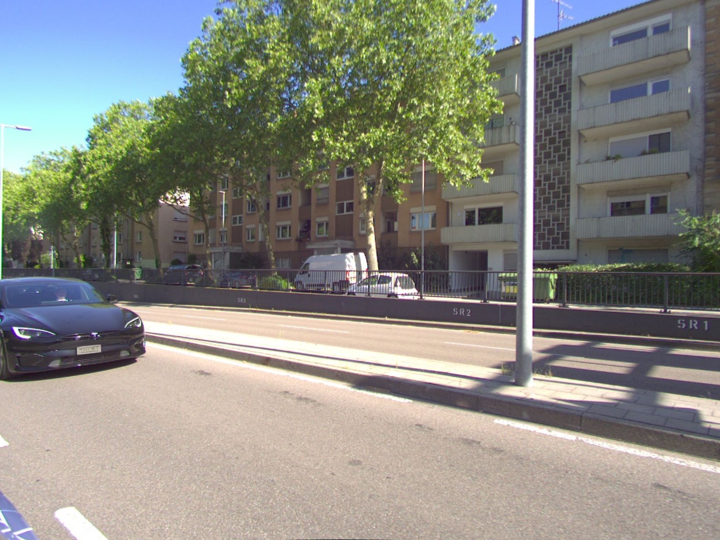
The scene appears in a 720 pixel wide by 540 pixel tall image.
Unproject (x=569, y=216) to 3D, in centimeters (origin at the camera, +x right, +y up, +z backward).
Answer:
(1147, 287, -2504)

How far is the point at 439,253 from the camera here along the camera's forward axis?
3038 cm

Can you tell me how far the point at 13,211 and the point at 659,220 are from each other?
64713 mm

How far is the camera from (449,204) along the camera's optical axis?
29.8m

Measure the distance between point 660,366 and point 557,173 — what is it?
68.8 feet

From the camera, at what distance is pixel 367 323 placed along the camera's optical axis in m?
16.5

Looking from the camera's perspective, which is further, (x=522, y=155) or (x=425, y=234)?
(x=425, y=234)

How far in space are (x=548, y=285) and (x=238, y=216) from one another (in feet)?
107

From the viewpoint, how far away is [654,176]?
21.6 m

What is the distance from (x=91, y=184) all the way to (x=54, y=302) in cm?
3597

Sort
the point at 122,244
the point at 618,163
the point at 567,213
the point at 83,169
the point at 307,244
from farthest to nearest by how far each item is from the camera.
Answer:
the point at 122,244 → the point at 83,169 → the point at 307,244 → the point at 567,213 → the point at 618,163

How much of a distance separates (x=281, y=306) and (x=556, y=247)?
1573 cm

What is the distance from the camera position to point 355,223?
35.1 m

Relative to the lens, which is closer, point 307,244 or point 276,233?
point 307,244

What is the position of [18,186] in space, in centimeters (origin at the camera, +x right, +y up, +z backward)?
(-4837, 1151, -6176)

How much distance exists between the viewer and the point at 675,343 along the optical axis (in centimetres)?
1081

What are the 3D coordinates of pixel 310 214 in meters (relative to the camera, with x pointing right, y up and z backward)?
(-4.26, 4.65, -38.40)

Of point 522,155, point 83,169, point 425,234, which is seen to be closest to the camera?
point 522,155

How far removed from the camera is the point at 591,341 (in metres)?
11.8

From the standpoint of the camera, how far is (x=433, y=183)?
30868mm

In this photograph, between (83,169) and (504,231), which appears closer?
(504,231)

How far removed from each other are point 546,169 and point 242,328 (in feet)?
66.4

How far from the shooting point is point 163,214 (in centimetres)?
5724
